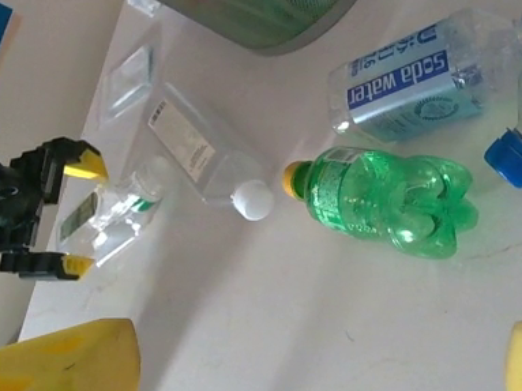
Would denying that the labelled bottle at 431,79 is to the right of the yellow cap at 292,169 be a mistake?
yes
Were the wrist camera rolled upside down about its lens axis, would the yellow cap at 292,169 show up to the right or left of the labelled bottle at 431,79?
right
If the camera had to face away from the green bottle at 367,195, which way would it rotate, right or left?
left
